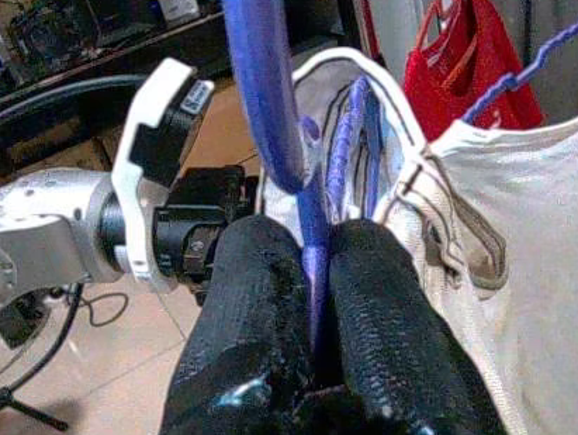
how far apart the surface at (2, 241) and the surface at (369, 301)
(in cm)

25.4 centimetres

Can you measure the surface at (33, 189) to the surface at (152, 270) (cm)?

7.8 centimetres

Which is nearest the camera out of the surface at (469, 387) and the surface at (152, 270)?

the surface at (469, 387)

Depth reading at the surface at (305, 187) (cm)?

7.8 centimetres

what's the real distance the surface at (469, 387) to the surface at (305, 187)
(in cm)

3.2 centimetres

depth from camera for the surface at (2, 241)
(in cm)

27.5 centimetres

